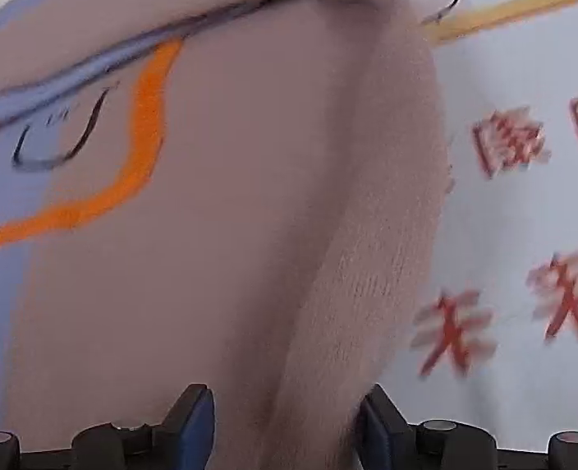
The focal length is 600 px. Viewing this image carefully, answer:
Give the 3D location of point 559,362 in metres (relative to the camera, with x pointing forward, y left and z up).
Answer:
(0.156, -0.076, -0.035)

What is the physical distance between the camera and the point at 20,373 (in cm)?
21.8

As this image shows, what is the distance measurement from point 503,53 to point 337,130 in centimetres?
7.6

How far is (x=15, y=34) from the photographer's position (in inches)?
14.79

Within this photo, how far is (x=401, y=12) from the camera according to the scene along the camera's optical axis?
234 millimetres

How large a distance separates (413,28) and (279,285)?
11.4cm

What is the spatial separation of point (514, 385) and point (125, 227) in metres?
0.159

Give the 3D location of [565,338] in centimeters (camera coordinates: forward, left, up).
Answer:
(15.9, -7.8, -2.9)

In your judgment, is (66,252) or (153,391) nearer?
(153,391)

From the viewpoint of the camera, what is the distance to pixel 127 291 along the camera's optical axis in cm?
22.0

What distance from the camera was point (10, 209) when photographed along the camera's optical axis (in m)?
0.280

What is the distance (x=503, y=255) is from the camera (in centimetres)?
18.1

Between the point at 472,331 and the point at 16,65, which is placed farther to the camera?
the point at 16,65

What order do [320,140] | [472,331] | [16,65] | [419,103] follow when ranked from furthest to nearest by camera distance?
1. [16,65]
2. [320,140]
3. [419,103]
4. [472,331]

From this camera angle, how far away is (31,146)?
30.4cm

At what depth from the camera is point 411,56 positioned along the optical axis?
8.50 inches

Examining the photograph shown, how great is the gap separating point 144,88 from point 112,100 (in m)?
0.020

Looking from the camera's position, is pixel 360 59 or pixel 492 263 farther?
pixel 360 59

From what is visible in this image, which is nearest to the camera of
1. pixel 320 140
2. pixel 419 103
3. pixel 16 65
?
pixel 419 103

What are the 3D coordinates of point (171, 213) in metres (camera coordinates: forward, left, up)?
(0.234, 0.045, 0.009)

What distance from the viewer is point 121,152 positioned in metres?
0.269

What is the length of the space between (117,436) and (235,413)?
7.4 centimetres

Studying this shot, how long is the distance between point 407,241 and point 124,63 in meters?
0.214
